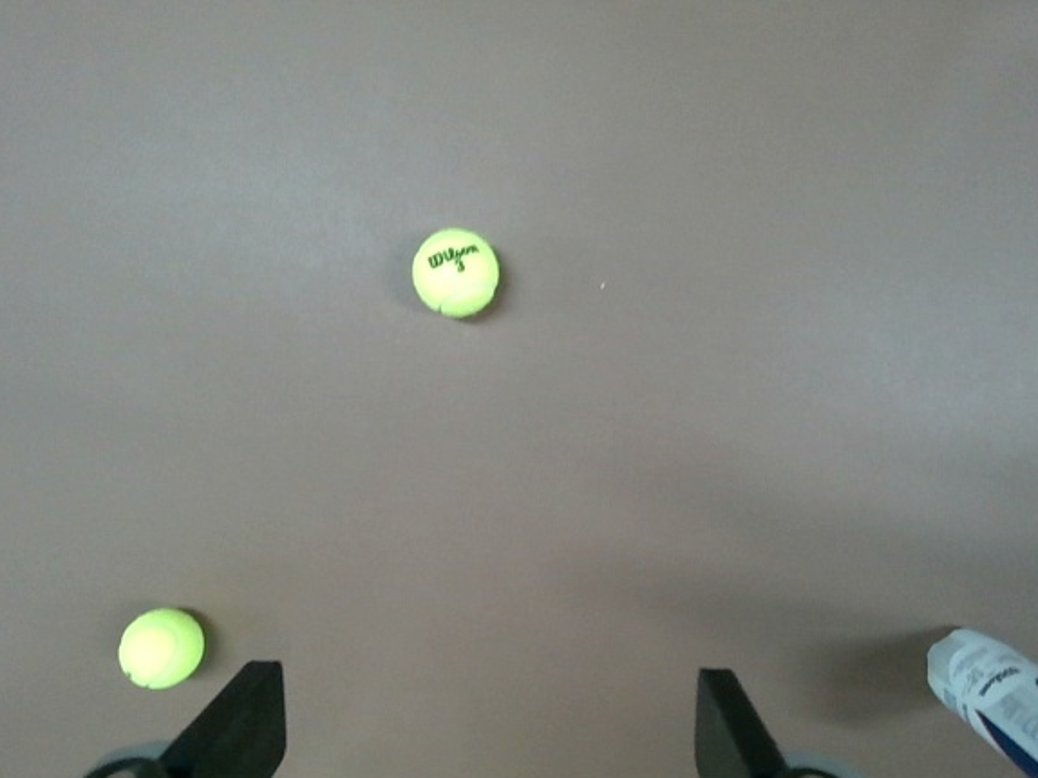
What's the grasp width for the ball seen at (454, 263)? That'd be about 6.7 cm.
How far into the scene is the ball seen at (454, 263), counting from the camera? Roughly 53.8 cm.
